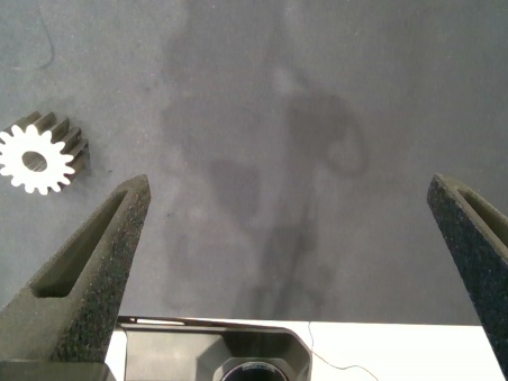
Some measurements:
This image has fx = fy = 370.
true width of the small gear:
5.4 centimeters
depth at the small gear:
23.3 centimeters
